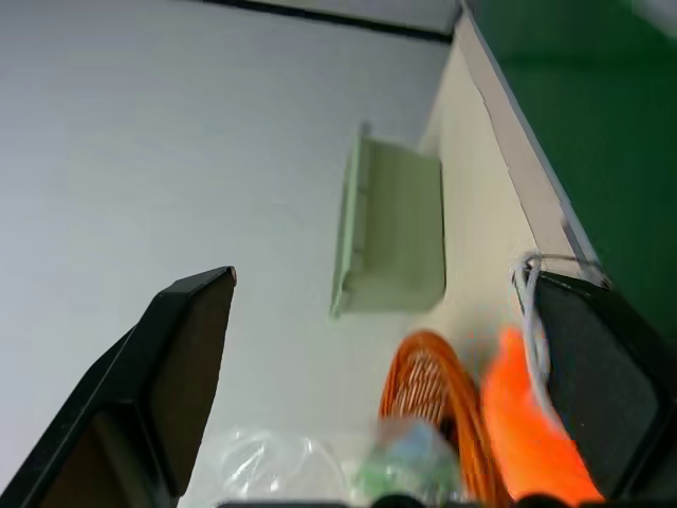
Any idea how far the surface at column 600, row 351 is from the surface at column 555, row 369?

1.6 centimeters

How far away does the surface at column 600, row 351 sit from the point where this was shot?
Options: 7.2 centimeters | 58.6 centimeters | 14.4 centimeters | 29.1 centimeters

7.2 centimeters

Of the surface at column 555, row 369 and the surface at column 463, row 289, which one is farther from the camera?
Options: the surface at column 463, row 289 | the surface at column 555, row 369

the surface at column 463, row 289

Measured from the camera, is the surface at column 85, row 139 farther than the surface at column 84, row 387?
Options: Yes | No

Yes

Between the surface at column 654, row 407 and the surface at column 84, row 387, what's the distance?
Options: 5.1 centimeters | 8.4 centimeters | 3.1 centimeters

8.4 centimeters

